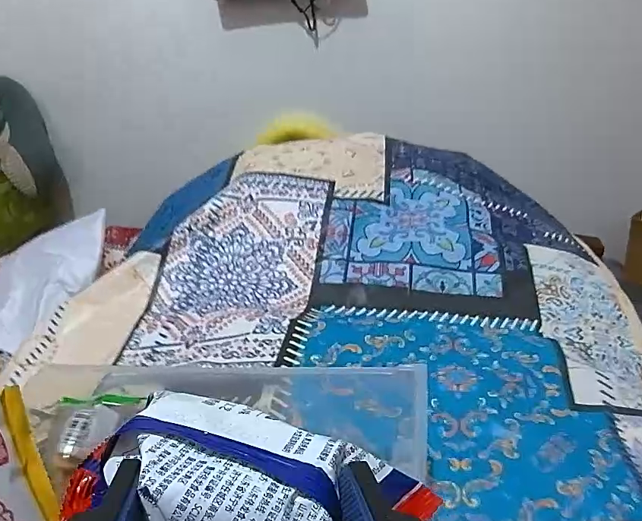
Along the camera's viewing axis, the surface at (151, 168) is 154.9 cm out.
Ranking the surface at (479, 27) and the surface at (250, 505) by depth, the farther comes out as the surface at (479, 27).
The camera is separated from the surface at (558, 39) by 110.4 cm.
